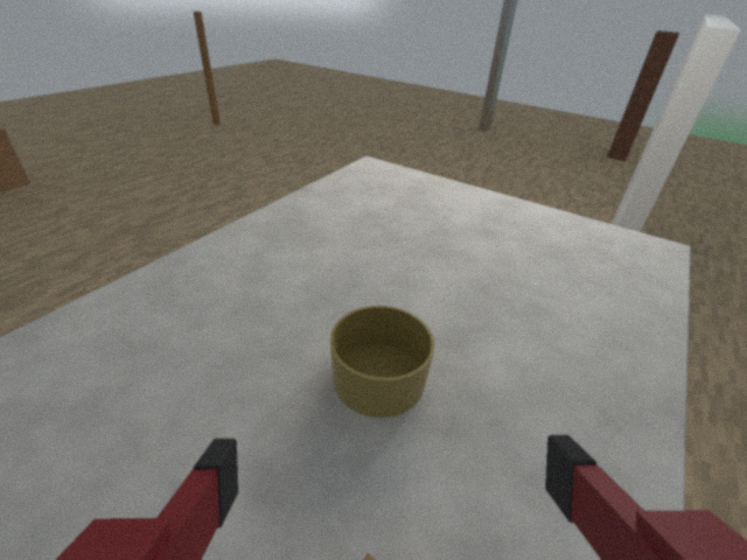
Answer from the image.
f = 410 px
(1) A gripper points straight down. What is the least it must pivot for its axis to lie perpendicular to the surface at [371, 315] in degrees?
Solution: 88
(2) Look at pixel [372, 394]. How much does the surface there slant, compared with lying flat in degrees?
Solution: 88
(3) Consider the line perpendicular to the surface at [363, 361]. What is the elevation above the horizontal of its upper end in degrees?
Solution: 90
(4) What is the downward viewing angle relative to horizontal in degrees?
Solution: 37
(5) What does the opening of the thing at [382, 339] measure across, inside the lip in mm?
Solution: 82
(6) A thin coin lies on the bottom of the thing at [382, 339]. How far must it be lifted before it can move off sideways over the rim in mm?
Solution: 46
